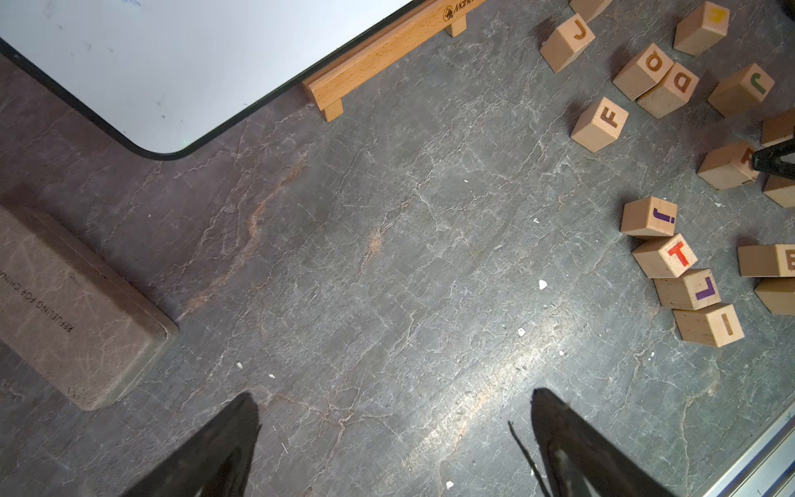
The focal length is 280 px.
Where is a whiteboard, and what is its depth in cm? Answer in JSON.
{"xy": [167, 66], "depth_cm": 17.0}
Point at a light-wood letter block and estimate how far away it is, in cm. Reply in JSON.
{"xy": [572, 37], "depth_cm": 27.0}
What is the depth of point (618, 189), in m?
0.291
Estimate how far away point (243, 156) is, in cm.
26.2
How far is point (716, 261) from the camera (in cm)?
29.2
